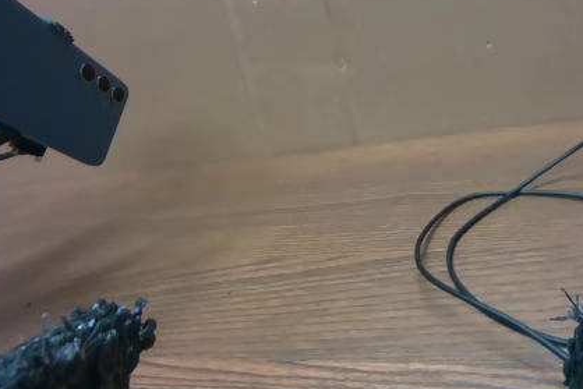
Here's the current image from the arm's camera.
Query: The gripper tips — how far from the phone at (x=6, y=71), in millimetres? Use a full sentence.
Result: Measured at the fingertips, my distance to the phone at (x=6, y=71) is 311 millimetres.
